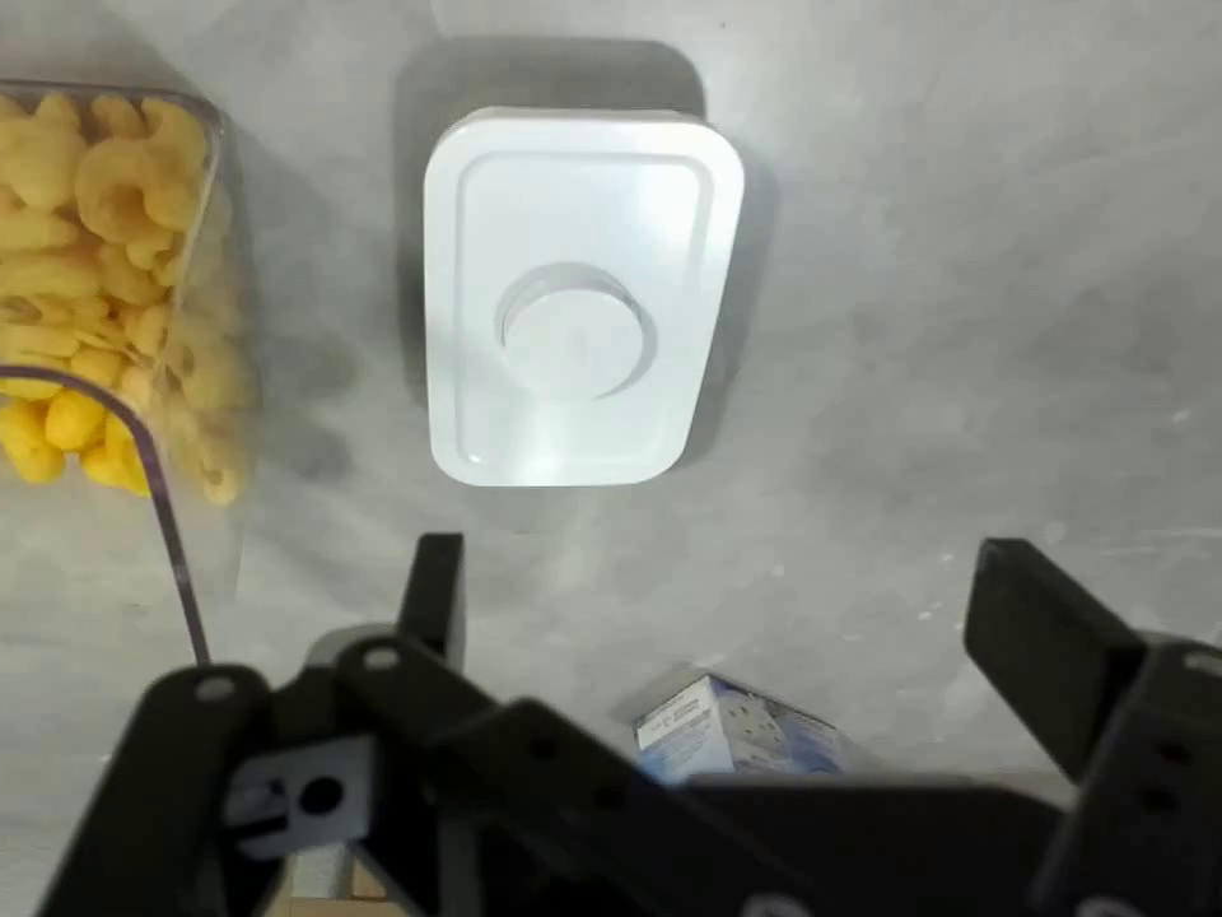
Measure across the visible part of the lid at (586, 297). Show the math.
Physical size ~ 10.4 cm
Edges: (425, 297), (719, 297)
Apparent size = 719 - 425 = 294 px
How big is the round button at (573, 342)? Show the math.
Physical size ~ 5.0 cm
Edges: (503, 342), (643, 342)
Apparent size = 643 - 503 = 140 px
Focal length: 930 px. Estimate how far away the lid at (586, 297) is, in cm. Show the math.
Distance from the camera = focal length * physical size / apparent size = 930 * 10.4 / 294 = 32.9 cm
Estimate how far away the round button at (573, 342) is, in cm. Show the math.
Distance from the camera = focal length * physical size / apparent size = 930 * 5.0 / 140 = 33.2 cm
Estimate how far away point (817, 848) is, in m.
0.086
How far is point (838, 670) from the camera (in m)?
0.570
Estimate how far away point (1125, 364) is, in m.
0.415
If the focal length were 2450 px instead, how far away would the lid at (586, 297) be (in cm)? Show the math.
Distance from the camera = focal length * physical size / apparent size = 2450 * 10.4 / 294 = 86.7 cm
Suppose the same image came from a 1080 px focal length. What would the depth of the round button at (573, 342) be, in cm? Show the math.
Distance from the camera = focal length * physical size / apparent size = 1080 * 5.0 / 140 = 38.6 cm
